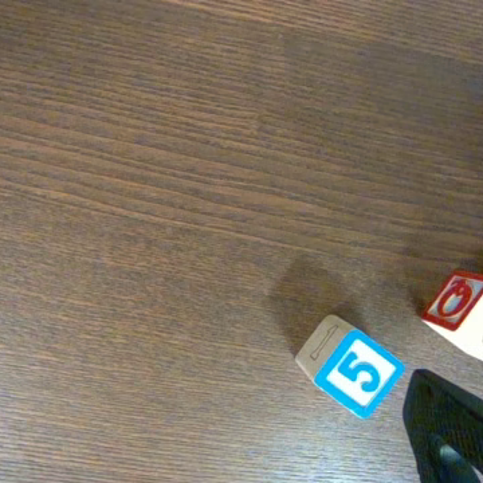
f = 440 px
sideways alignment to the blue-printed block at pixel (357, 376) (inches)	right by 2.7
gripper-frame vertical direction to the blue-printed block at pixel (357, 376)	down
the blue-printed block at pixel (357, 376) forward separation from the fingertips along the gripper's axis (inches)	2.8
